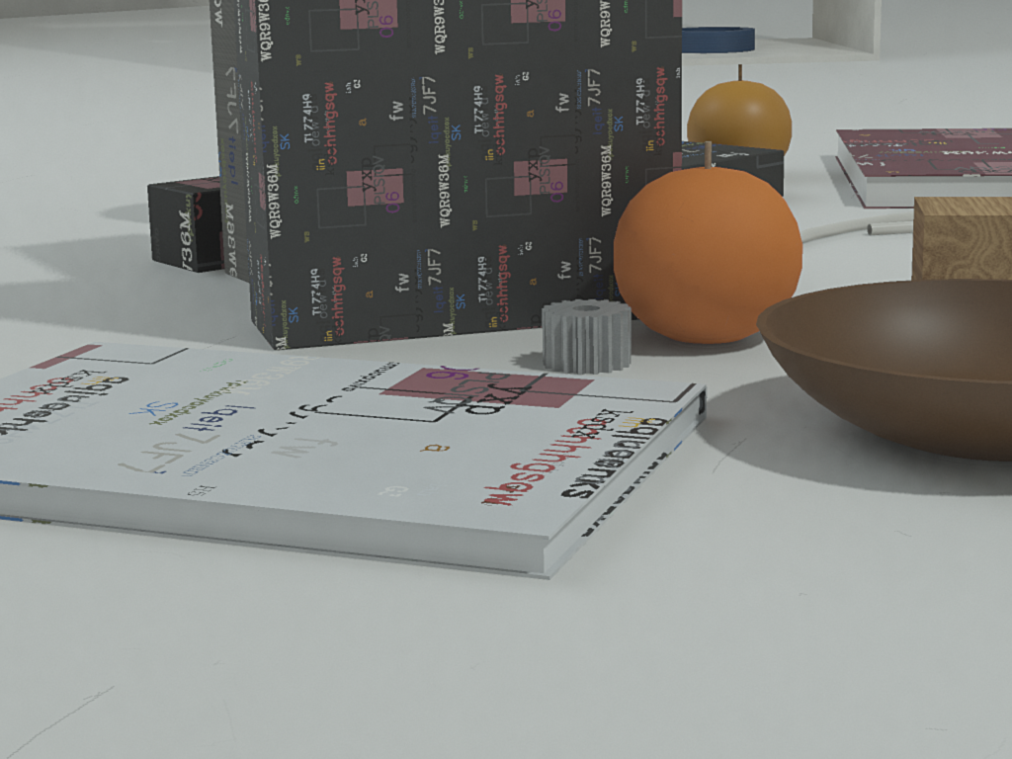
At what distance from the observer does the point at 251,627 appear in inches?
16.86

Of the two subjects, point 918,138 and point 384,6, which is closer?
point 384,6

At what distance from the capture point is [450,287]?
0.718 meters

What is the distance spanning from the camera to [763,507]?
19.96 inches

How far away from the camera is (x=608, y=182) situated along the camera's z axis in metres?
0.727

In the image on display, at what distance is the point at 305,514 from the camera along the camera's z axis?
0.475 m

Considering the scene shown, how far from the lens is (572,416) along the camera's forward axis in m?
0.559

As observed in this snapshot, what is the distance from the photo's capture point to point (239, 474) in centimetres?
50.7

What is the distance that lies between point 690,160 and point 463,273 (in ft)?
1.078

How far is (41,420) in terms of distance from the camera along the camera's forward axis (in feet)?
1.861

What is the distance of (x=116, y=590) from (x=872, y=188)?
0.652 m

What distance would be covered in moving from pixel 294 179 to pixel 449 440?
0.627ft

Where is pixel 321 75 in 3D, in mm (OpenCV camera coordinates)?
(-69, -114, 684)

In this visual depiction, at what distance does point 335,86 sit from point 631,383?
0.584ft

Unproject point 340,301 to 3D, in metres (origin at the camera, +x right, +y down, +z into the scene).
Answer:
(-0.064, -0.030, 0.707)

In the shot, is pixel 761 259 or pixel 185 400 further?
pixel 761 259

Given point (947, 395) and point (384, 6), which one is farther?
point (384, 6)

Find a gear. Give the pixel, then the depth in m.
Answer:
(586,336), 0.656 m
